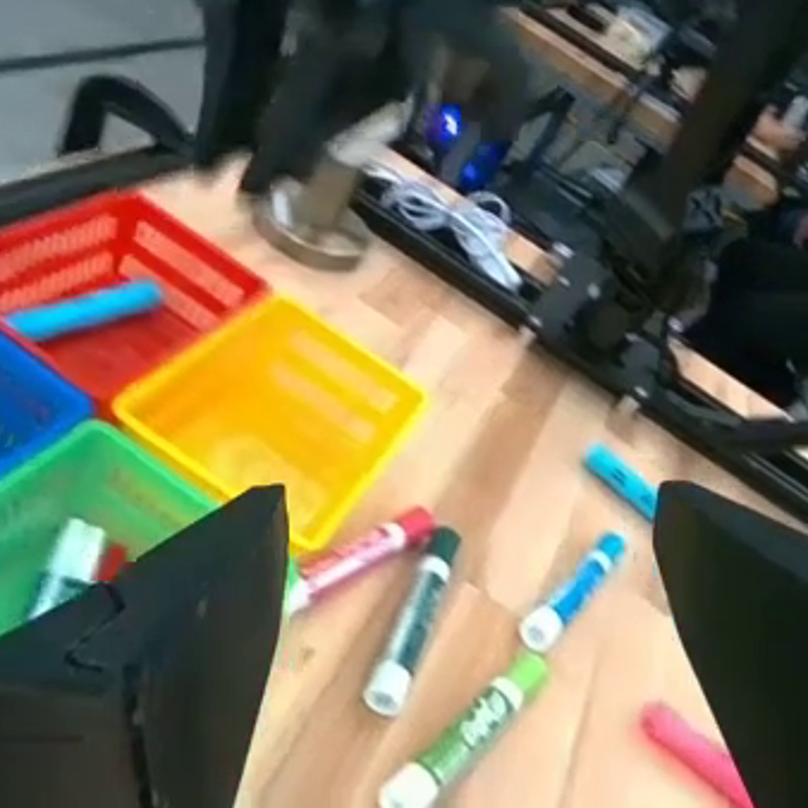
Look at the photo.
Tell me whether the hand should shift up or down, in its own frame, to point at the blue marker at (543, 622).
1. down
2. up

1

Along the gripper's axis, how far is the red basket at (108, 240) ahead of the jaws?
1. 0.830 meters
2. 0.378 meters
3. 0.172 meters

2

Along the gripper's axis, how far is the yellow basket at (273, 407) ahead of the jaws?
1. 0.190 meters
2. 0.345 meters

2

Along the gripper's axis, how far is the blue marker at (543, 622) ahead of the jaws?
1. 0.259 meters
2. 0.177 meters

1

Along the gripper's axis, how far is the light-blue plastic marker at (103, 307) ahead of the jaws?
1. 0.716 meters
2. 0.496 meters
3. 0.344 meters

3

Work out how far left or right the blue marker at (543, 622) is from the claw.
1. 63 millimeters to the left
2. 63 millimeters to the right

2

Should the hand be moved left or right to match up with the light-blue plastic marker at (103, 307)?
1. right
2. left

2

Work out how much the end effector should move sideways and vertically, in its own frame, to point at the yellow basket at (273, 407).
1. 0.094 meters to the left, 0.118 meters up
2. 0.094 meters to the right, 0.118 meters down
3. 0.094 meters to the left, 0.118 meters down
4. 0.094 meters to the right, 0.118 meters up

3

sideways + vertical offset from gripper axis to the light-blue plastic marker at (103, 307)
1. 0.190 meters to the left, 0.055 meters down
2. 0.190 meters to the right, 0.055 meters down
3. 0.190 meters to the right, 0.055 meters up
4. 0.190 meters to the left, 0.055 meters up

1

